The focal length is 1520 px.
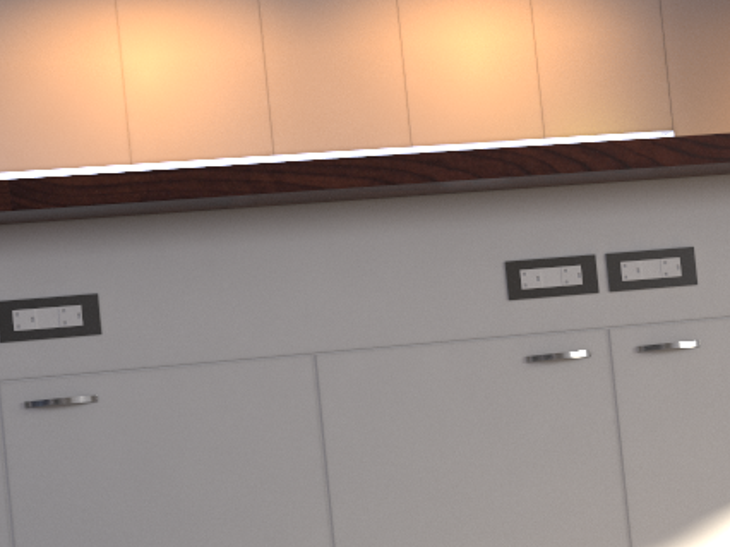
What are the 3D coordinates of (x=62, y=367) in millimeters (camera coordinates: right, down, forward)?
(-491, 154, 2474)

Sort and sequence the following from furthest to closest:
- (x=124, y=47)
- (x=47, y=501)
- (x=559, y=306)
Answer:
(x=124, y=47) → (x=559, y=306) → (x=47, y=501)

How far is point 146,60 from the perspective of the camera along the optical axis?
5.27 m

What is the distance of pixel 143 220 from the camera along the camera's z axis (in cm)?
253

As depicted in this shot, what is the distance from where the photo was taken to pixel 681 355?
8.69ft

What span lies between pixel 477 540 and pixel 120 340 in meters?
0.69

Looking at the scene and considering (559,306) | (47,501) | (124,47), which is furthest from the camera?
(124,47)

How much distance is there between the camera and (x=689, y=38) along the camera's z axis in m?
5.61

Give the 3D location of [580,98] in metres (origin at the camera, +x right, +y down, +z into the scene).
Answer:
(0.77, -0.62, 5.51)

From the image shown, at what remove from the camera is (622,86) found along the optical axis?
18.2 ft

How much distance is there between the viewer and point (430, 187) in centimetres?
254

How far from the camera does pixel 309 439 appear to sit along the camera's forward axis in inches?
99.4

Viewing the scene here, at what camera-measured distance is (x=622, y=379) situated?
263cm

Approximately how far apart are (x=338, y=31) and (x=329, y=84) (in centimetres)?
19

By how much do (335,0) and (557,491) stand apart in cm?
315

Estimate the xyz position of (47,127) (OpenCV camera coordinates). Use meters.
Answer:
(-1.07, -0.48, 5.19)

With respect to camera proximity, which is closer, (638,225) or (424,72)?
(638,225)

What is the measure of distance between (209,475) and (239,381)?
0.54 feet

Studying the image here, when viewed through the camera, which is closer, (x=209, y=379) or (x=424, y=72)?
(x=209, y=379)

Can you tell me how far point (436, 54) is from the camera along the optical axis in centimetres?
544

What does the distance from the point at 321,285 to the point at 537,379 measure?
41 centimetres

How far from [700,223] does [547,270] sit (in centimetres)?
29
